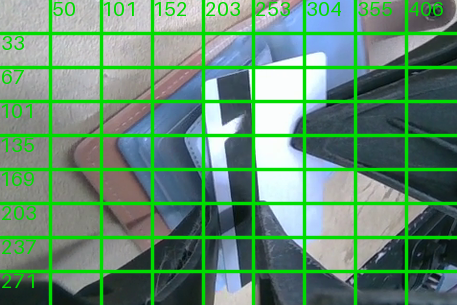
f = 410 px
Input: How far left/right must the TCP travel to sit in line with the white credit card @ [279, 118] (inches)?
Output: 0.6 inches right
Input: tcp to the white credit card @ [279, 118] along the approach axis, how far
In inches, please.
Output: 1.0 inches
